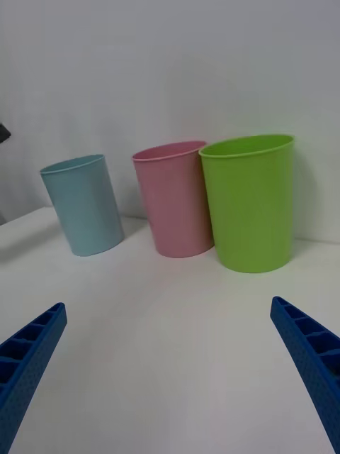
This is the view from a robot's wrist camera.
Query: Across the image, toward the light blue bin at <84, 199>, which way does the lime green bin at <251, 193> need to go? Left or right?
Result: left
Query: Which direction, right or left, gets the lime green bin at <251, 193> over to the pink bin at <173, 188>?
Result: left
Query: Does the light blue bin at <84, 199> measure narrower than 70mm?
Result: no
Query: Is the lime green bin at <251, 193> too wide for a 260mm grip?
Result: no
